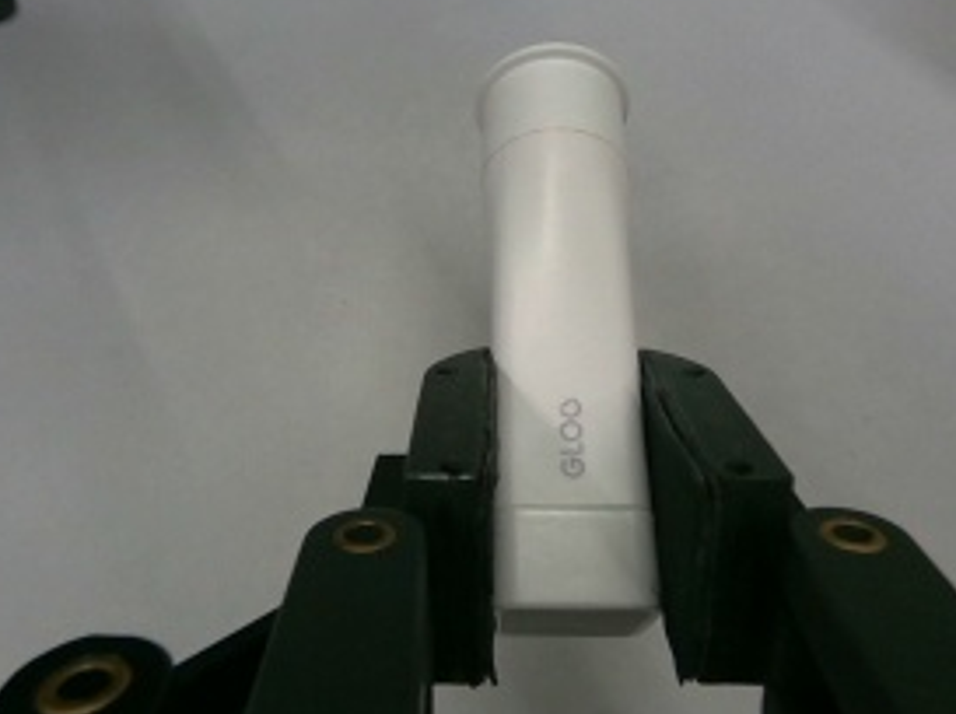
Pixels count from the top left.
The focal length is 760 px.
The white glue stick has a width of 0.6 in.
